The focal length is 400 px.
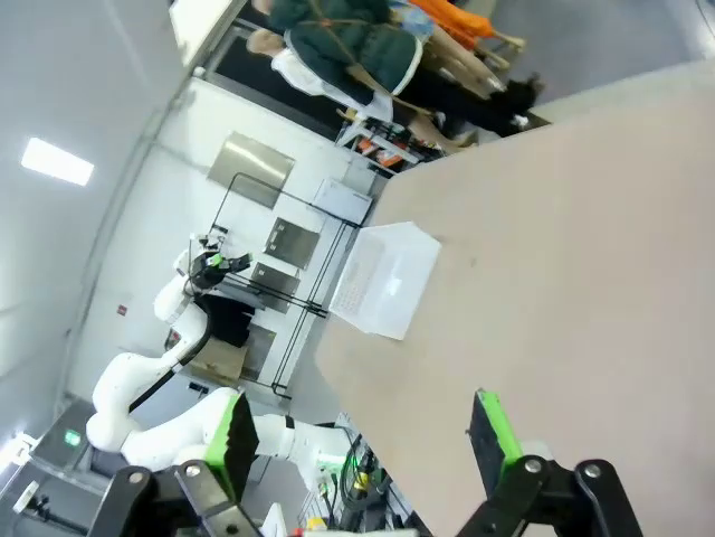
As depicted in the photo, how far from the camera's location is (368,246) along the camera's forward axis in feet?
3.13

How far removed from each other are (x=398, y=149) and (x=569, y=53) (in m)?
1.53

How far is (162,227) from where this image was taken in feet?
12.52

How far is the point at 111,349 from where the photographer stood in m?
3.76

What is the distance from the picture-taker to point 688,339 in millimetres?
256

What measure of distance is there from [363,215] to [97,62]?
2.92 metres

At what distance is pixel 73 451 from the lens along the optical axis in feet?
11.10

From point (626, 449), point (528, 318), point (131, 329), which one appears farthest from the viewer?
point (131, 329)

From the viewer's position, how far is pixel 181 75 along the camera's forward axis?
3492 mm

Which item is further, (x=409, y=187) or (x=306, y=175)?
(x=306, y=175)

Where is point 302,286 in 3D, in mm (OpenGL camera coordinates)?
(-591, -37, -4251)

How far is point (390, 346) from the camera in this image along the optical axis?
76.4 centimetres

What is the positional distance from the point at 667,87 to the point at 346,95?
167.1 cm

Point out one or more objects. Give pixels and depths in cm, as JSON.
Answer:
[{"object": "basket", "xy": [360, 285], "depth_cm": 96.1}]

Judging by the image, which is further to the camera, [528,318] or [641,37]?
[641,37]

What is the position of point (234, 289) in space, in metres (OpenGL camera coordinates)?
(-1.278, -0.059, -4.050)

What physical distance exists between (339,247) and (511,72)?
8.252 feet

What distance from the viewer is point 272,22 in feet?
5.42
